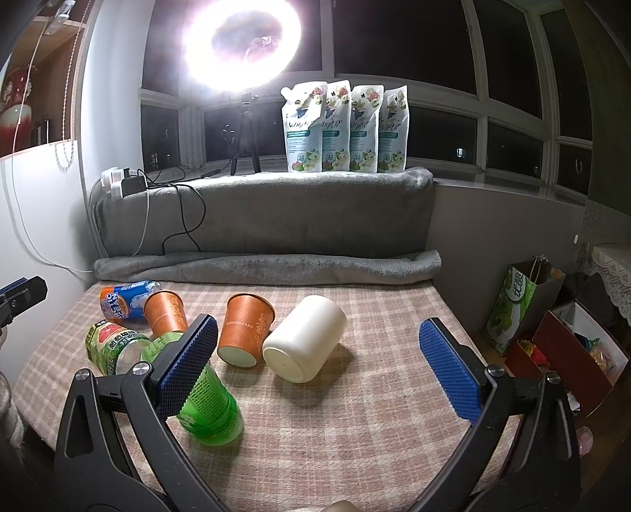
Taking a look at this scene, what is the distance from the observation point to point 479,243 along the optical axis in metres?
0.482

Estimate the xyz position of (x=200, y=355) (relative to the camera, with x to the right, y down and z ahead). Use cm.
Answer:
(-5.0, 4.6, 8.9)

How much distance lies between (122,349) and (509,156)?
5.931ft

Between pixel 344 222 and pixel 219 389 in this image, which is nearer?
pixel 219 389

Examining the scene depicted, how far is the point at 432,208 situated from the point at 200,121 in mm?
1178

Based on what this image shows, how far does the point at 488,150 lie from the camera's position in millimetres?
1077

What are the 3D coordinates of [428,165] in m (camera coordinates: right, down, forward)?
(0.590, -0.444, 1.136)

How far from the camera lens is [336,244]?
0.483 m

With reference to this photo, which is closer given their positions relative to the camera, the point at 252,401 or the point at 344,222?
the point at 252,401

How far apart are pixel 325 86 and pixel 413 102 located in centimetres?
81.5

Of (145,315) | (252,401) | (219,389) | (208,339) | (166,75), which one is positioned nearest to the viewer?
(208,339)

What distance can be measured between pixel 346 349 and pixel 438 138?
123.9cm

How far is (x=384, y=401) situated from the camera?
0.743ft

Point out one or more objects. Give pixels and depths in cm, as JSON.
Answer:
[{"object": "grey blanket roll", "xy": [268, 268], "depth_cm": 45.3}, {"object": "green bottle", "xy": [207, 402], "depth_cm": 16.1}, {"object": "white cup", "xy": [305, 339], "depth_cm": 24.7}, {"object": "checked tablecloth", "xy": [355, 413], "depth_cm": 21.5}]

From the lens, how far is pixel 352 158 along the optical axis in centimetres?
54.0

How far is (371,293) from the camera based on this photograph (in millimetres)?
429

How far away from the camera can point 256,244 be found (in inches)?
18.96

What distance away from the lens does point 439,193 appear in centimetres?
44.0
